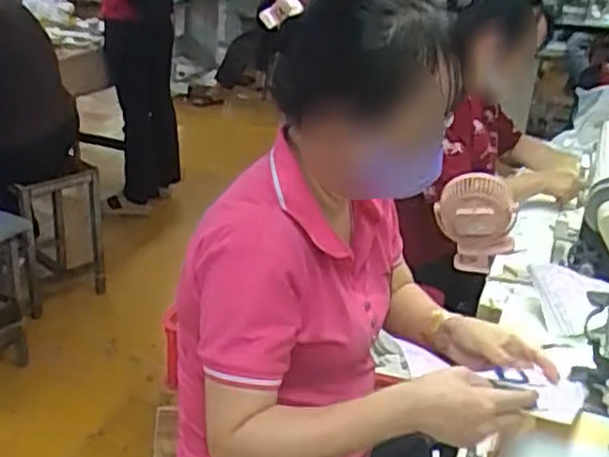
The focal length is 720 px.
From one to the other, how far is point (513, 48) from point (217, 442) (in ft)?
4.227

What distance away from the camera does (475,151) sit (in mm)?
1764

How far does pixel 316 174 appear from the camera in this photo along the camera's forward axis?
32.86 inches

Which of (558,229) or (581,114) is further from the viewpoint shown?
(581,114)

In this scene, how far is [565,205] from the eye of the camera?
1660mm

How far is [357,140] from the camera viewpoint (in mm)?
786

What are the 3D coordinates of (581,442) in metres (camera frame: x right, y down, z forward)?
(0.274, 0.212, 0.730)

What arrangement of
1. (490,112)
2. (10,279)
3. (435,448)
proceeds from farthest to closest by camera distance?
1. (10,279)
2. (490,112)
3. (435,448)

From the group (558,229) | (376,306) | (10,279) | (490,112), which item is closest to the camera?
(376,306)

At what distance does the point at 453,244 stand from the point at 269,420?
2.878ft

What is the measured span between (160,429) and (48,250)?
165.7 cm

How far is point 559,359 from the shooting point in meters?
0.881

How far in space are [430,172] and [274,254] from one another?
0.196 metres

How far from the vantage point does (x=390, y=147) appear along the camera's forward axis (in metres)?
0.790

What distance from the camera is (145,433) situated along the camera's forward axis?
1.830 meters

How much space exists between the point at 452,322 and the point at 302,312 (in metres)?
0.205

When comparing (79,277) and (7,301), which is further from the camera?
(79,277)

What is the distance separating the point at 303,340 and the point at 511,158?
4.742ft

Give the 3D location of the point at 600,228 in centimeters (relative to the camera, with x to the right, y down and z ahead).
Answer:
(52.5, 0.1, 131.5)

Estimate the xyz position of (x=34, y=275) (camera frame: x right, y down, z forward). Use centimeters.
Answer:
(-91.1, 15.7, 240.2)

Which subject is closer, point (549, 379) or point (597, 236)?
point (549, 379)

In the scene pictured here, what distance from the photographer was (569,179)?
168.2cm

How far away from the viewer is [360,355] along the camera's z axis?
88.1cm
